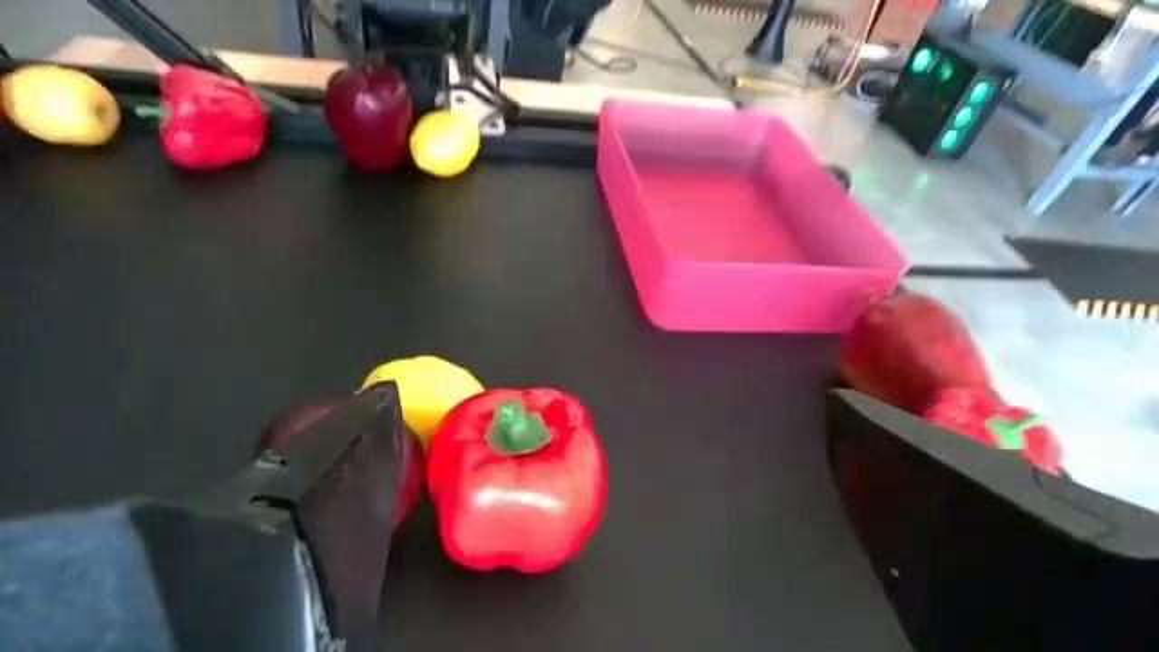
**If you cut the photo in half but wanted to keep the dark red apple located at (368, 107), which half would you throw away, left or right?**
right

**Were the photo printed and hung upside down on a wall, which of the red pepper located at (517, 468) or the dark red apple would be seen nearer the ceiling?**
the red pepper

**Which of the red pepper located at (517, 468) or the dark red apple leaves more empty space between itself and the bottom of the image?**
the dark red apple

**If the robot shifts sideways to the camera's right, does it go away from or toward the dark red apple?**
away from

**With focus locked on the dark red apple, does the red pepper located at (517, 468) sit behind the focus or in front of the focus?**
in front of the focus

